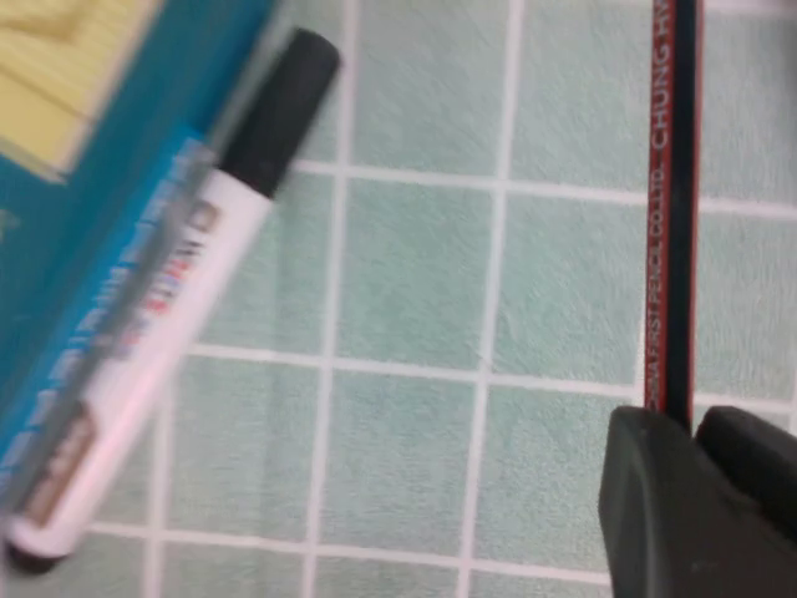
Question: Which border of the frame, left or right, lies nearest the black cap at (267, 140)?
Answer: Left

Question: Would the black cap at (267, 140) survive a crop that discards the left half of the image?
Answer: No

